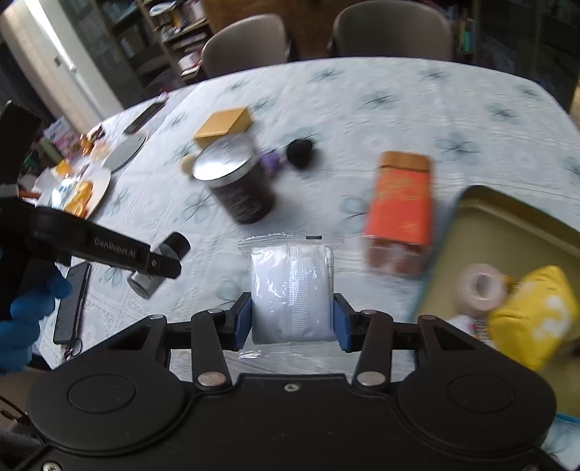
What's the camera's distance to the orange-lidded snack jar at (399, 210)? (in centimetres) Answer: 23
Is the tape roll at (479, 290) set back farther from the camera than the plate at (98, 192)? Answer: No
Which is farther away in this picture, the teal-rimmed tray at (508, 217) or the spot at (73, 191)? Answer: spot at (73, 191)
